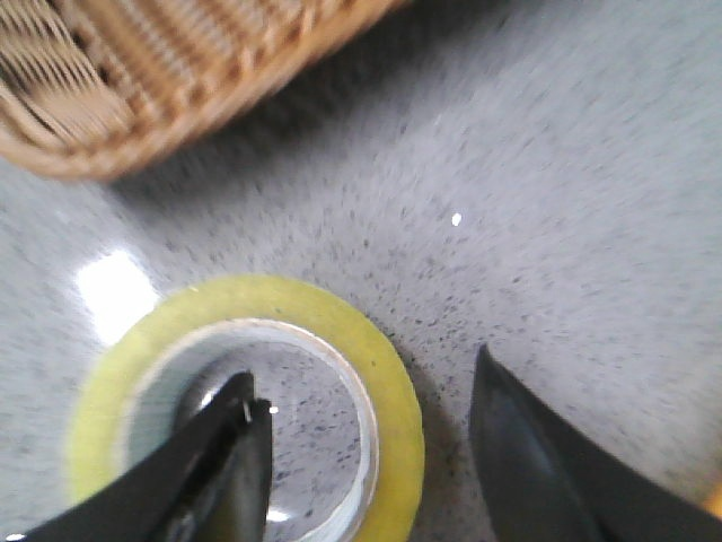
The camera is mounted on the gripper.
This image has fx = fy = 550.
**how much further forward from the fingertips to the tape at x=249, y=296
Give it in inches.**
Approximately 2.7 in.

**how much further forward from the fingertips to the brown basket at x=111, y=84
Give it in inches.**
Approximately 5.7 in.

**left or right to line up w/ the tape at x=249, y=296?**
It's left for the tape at x=249, y=296.

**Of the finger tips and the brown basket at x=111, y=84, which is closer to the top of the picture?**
The brown basket at x=111, y=84 is nearer the top of the picture than the finger tips.

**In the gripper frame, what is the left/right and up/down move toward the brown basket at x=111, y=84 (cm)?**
Go 10.6 cm to the left and 5.7 cm up.

